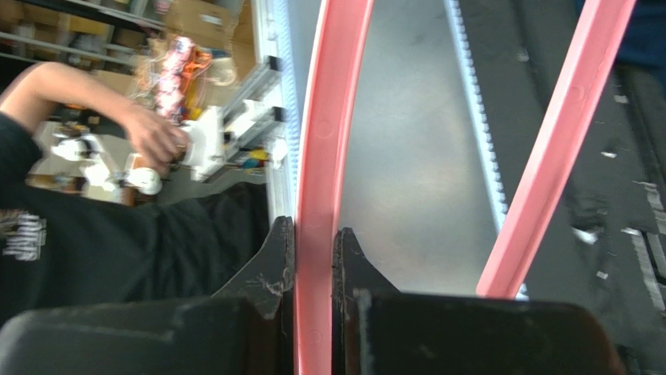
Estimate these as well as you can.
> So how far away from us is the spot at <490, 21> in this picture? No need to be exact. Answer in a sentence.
It's roughly 16 inches from the lens.
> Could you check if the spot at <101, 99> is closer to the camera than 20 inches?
No
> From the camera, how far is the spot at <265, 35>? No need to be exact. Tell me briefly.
About 33 inches from the camera.
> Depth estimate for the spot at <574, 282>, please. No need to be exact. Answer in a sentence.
It's 13 inches away.
